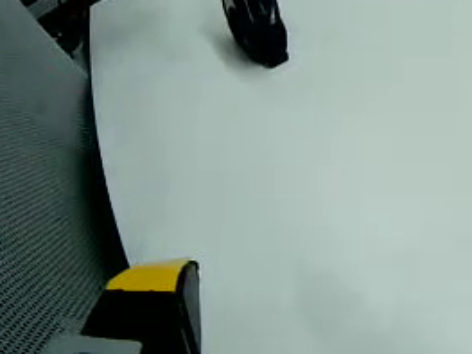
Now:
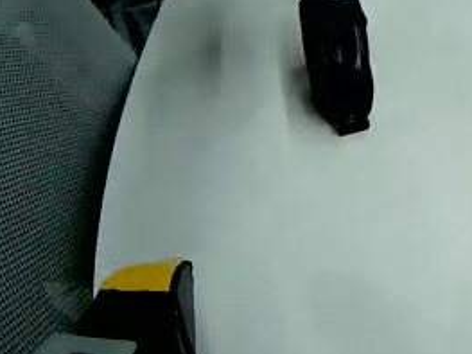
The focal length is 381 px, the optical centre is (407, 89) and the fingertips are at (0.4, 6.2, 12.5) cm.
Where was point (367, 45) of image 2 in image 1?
[276, 5]
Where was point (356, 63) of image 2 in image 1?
[272, 17]
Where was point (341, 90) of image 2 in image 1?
[264, 41]
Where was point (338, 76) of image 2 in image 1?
[261, 29]
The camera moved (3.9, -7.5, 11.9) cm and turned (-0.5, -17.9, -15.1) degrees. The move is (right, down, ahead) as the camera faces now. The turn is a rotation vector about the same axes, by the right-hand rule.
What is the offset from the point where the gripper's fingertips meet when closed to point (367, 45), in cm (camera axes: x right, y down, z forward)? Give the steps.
Match in image 1: (276, 5)
Lens distortion: too large to triangulate
Depth ≈ 26.1 cm
Right of the camera = (x − centre x) × depth ÷ focal length = (367 − 407) × 26.1 ÷ 381 = -2.7 cm
Down from the camera = (y − centre y) × depth ÷ focal length = (45 − 89) × 26.1 ÷ 381 = -3.0 cm
Offset = (right, down, depth) − fingertips = (-2.7, -3.0, 26.1) − (0.4, 6.2, 12.5) = (-3.1, -9.2, 13.6) cm
Between the fingers? no
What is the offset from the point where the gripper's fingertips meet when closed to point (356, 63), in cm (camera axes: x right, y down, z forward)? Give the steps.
Match in image 1: (272, 17)
Lens distortion: too large to triangulate
Depth ≈ 26.0 cm
Right of the camera = (x − centre x) × depth ÷ focal length = (356 − 407) × 26.0 ÷ 381 = -3.5 cm
Down from the camera = (y − centre y) × depth ÷ focal length = (63 − 89) × 26.0 ÷ 381 = -1.8 cm
Offset = (right, down, depth) − fingertips = (-3.5, -1.8, 26.0) − (0.4, 6.2, 12.5) = (-3.9, -8.0, 13.5) cm
Between the fingers? no
